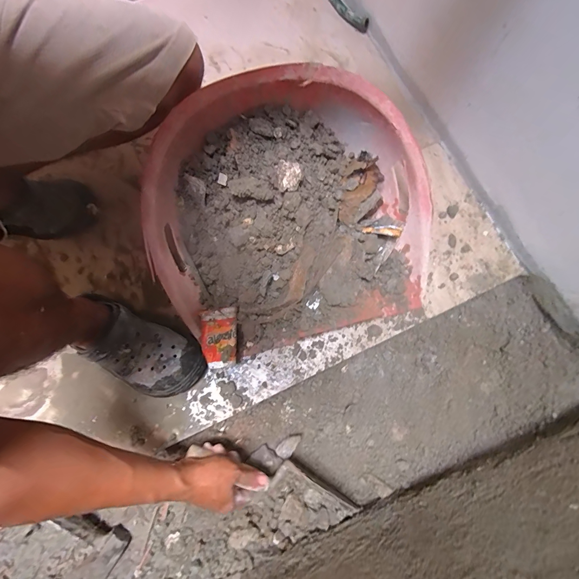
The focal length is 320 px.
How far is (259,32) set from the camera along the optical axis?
681 millimetres

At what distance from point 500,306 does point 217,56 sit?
0.755m

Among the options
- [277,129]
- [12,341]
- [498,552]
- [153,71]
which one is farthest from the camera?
[277,129]

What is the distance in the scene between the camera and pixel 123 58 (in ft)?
1.284

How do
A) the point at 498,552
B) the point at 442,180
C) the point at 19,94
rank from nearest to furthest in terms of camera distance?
the point at 498,552 → the point at 19,94 → the point at 442,180

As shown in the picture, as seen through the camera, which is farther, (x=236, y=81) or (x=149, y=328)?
(x=149, y=328)

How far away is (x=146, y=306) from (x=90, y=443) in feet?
0.862

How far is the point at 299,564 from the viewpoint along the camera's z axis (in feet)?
1.480

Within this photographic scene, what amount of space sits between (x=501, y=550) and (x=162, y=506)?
0.480m

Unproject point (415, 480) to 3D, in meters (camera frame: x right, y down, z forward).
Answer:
(0.213, 0.321, 0.540)

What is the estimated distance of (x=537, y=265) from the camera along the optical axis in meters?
0.546

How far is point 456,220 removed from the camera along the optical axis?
601 mm

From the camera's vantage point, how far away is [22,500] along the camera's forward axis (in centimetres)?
28.6

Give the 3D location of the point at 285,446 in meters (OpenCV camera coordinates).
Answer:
(-0.007, 0.269, 0.549)

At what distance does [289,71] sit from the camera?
0.446m

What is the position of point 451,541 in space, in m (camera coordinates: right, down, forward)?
(0.185, 0.288, 0.366)

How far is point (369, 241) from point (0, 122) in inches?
19.57

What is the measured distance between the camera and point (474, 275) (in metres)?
0.574

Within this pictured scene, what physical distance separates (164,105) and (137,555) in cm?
68.8

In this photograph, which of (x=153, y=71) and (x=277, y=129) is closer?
(x=153, y=71)

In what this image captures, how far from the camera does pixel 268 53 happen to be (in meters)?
0.672

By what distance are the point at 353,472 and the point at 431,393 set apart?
0.198 metres

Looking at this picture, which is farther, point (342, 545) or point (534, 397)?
point (534, 397)
